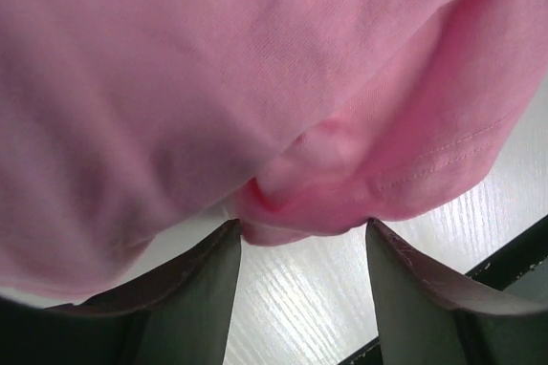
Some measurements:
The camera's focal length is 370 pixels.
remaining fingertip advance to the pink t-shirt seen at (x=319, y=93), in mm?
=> 13 millimeters from the fingertips.
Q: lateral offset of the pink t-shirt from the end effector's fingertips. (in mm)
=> Should be 6 millimeters to the right.
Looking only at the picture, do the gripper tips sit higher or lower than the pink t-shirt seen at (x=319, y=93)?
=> The gripper tips are lower in the picture.
